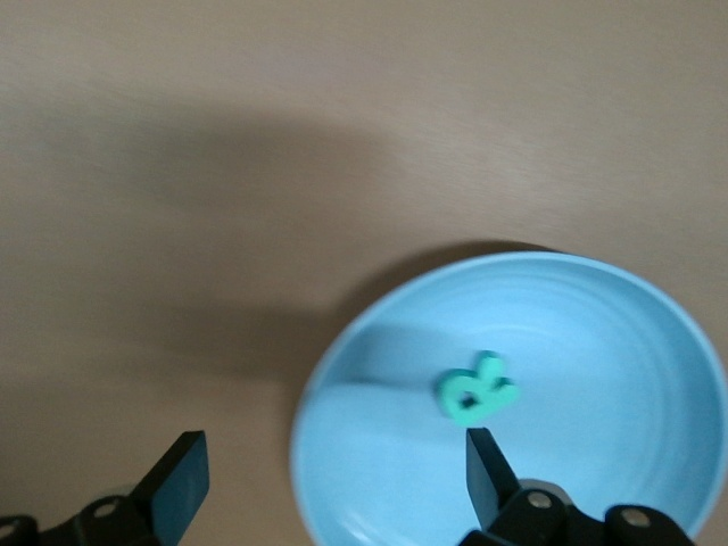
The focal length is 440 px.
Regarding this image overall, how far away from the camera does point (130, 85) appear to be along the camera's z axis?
0.594 ft

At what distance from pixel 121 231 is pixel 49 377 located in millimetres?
83

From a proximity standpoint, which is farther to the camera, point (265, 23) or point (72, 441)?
point (72, 441)

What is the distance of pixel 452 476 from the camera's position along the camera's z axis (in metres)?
0.223

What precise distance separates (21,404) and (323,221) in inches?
6.90

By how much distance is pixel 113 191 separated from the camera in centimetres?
19.1

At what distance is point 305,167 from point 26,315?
14.8cm

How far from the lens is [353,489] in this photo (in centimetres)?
21.9

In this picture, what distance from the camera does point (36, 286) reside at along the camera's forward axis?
7.88 inches

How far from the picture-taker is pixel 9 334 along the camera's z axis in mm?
206

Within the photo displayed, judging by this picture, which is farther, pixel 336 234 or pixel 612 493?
pixel 612 493

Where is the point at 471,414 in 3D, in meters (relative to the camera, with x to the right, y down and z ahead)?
(0.049, 0.066, 0.206)

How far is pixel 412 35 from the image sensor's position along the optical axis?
17.9 centimetres

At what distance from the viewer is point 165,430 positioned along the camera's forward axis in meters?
0.219

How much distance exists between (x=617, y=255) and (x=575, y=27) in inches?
3.93

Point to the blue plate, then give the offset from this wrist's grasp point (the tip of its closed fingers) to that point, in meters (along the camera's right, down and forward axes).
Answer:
(614, 330), offset (0.126, -0.034, 0.039)

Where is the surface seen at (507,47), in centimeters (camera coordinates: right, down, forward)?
(5.8, -9.4, 18.0)

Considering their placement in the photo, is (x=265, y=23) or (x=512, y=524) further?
(x=265, y=23)
